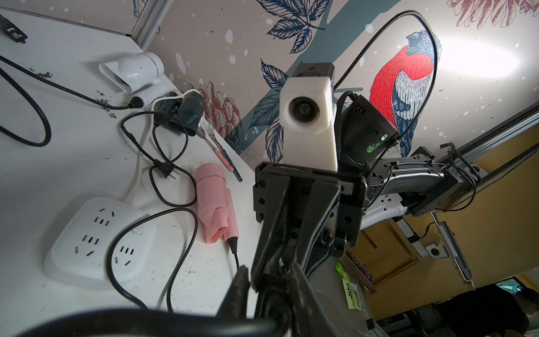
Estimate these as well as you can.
measured fingertip distance to the white power strip near (77, 253)	25.4 cm
